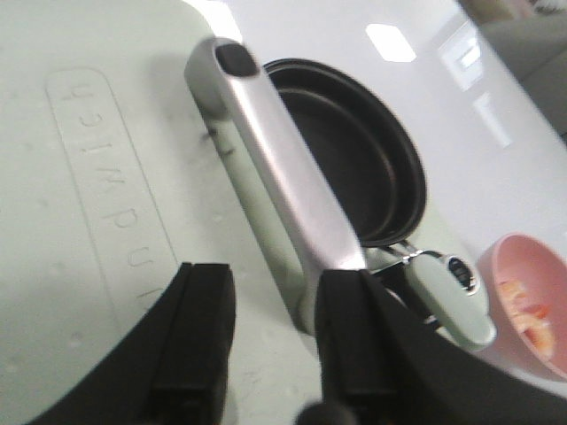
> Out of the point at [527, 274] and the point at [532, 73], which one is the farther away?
the point at [532, 73]
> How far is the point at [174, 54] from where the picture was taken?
approx. 21.9cm
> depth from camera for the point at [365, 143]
approx. 37.7cm
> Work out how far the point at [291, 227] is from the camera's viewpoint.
approx. 15.9cm
